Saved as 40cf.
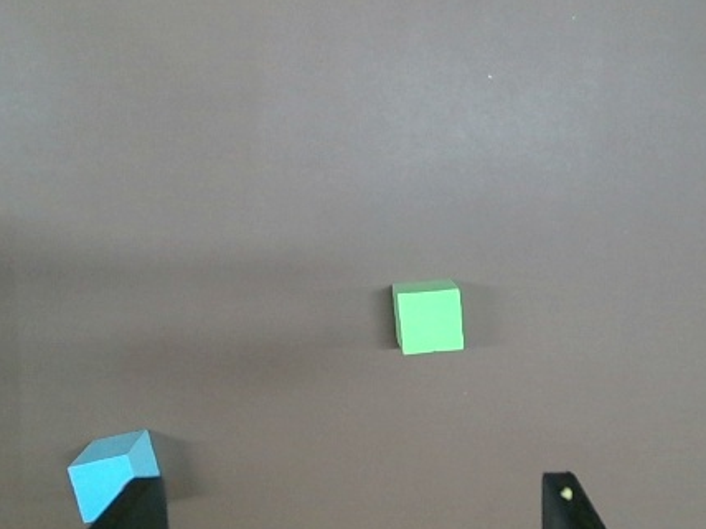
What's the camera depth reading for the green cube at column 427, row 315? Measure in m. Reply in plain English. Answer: The green cube at column 427, row 315 has a depth from the camera of 0.599 m.
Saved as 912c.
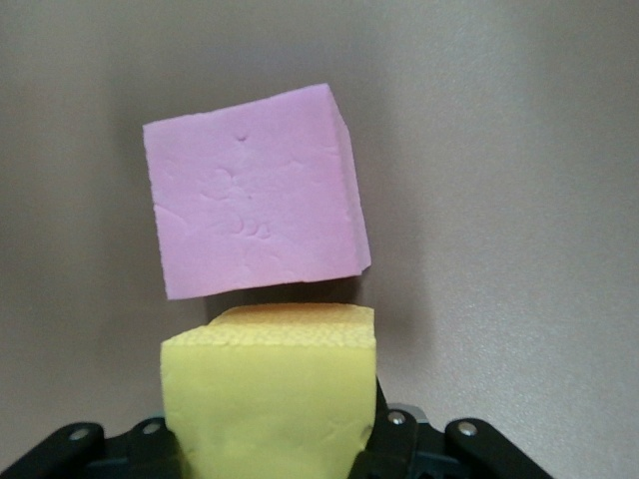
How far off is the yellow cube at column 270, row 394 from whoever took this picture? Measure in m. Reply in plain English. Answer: The yellow cube at column 270, row 394 sits 0.096 m from the camera.
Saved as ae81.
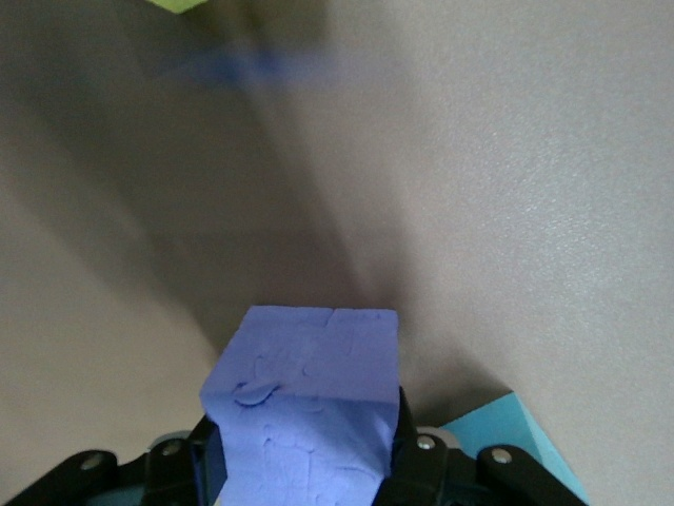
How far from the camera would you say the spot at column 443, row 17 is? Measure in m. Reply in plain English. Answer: The spot at column 443, row 17 lies at roughly 0.130 m from the camera.
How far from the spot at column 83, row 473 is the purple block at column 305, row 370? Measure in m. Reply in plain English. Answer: The distance separating the purple block at column 305, row 370 and the spot at column 83, row 473 is roughly 0.062 m.
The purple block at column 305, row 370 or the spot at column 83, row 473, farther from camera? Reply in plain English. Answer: As for the purple block at column 305, row 370 and the spot at column 83, row 473, the farther away is the purple block at column 305, row 370.
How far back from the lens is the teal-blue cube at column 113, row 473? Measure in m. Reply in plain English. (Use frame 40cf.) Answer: Along the camera's viewing axis, the teal-blue cube at column 113, row 473 is 0.624 m out.
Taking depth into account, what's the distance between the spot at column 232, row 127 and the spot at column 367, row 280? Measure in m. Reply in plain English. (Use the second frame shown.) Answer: The spot at column 367, row 280 lies at a distance from the spot at column 232, row 127 of about 0.088 m.
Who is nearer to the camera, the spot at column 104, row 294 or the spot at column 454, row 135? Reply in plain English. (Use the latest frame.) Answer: Of the spot at column 104, row 294 and the spot at column 454, row 135, the camera is closer to the spot at column 454, row 135.
